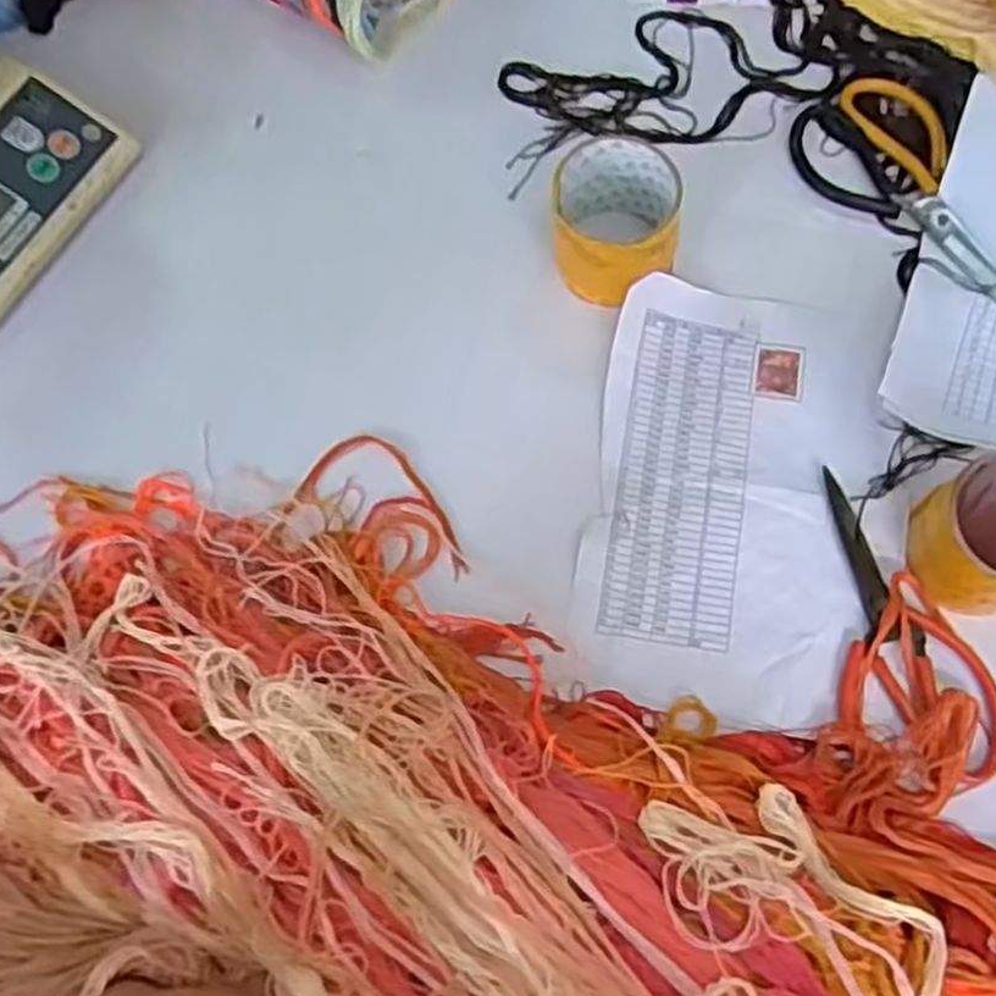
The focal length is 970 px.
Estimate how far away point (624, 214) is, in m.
0.605
